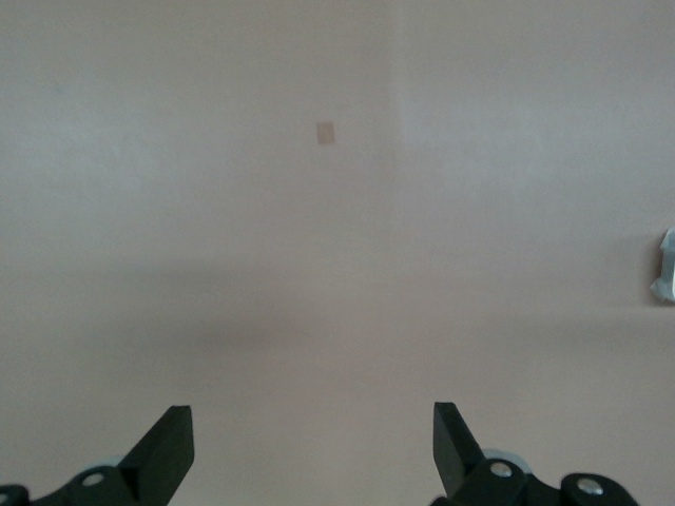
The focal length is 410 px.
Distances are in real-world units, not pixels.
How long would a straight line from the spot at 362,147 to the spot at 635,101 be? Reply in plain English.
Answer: The estimated distance from the spot at 635,101 to the spot at 362,147 is 371 millimeters.
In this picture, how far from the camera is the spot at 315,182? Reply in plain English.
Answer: The z-distance from the camera to the spot at 315,182 is 568 millimeters.
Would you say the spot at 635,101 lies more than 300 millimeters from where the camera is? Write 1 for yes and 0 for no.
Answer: 1
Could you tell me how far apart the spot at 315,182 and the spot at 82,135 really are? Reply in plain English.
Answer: The spot at 315,182 and the spot at 82,135 are 332 millimeters apart.
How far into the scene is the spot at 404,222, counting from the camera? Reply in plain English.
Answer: The camera sees the spot at 404,222 at a depth of 574 millimeters.
